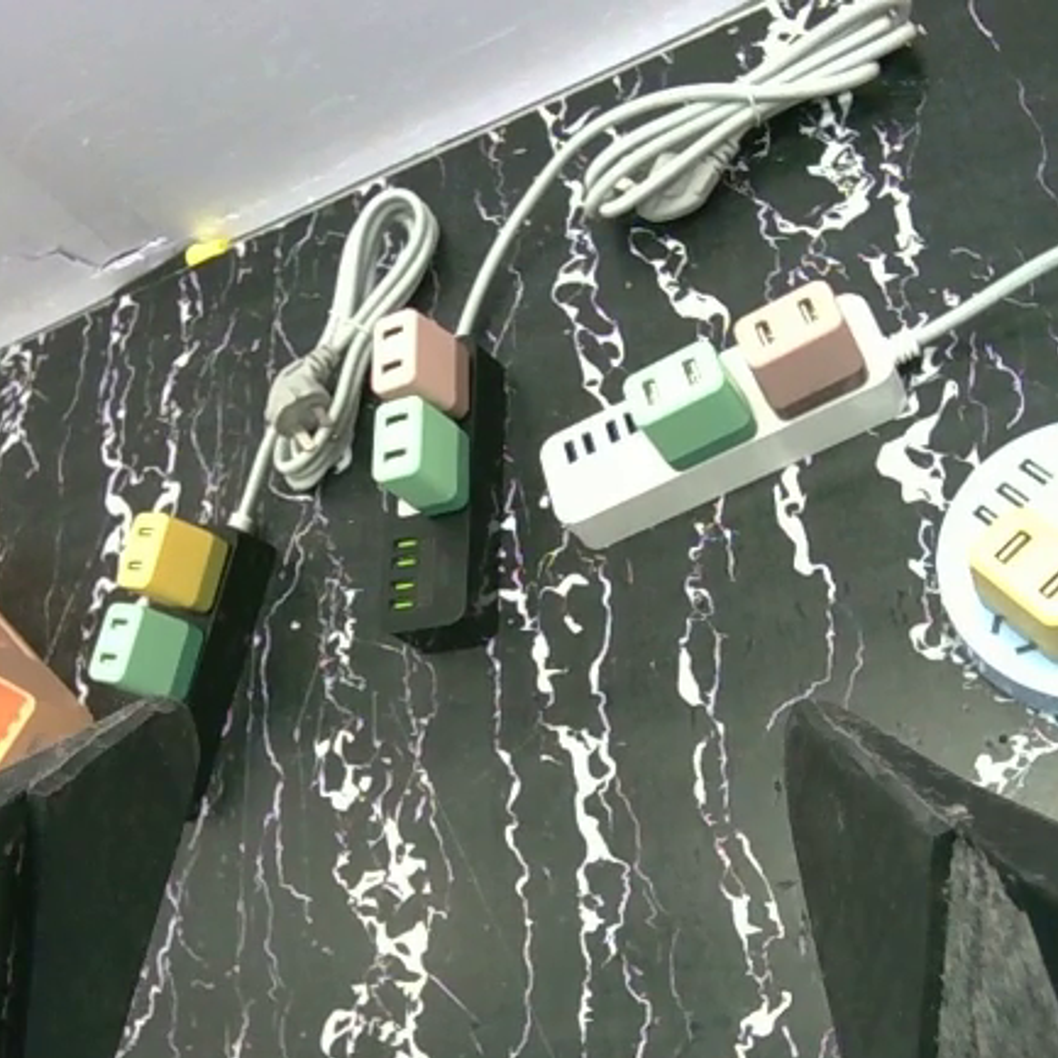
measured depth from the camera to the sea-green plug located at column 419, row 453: 19 inches
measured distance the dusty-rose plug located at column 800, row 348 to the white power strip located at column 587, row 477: 5 inches
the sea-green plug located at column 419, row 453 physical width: 2 inches
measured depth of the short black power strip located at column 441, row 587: 20 inches
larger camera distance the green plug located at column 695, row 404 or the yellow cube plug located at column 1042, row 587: The green plug
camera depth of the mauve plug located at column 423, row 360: 19 inches
